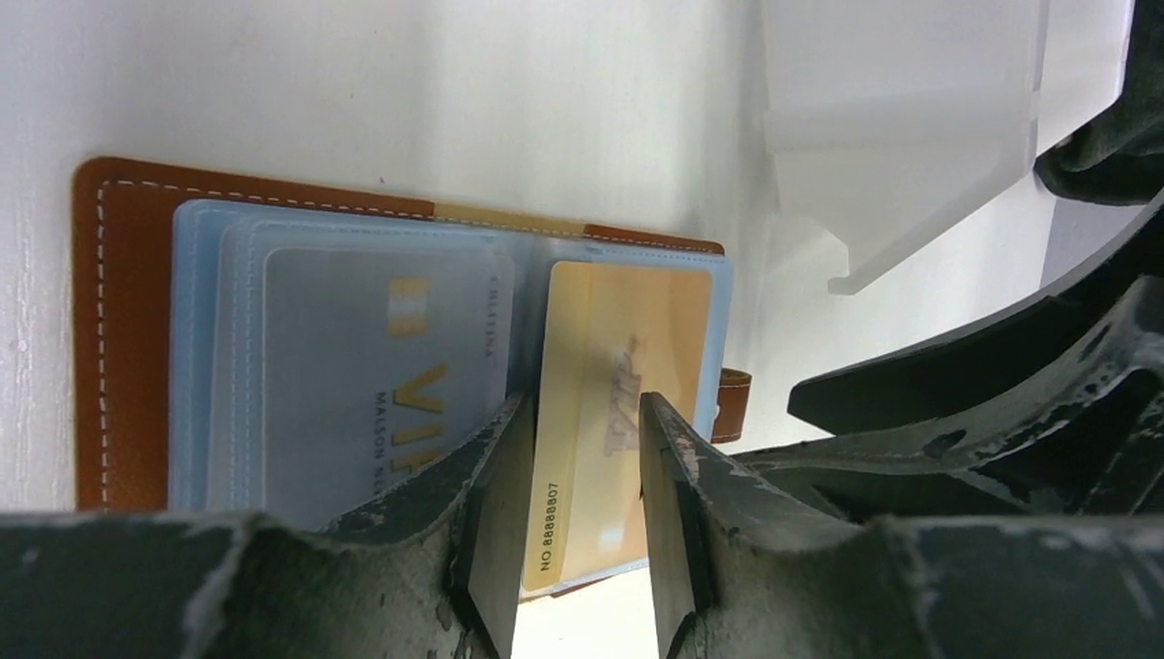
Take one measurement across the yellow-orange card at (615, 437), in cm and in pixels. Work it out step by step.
True span ≈ 8.7 cm
Edges: (603, 576), (632, 266)
Span in pixels = √((632 - 603)² + (576 - 266)²) = 311 px
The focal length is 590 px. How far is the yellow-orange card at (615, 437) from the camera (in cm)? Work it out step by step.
Depth = focal length · true span / span in pixels = 590 · 8.7 / 311 = 16.5 cm
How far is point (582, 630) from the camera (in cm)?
18.5
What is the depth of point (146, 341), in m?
0.098
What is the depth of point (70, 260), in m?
0.091
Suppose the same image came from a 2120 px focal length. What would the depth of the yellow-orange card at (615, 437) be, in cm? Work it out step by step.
Depth = focal length · true span / span in pixels = 2120 · 8.7 / 311 = 59.3 cm
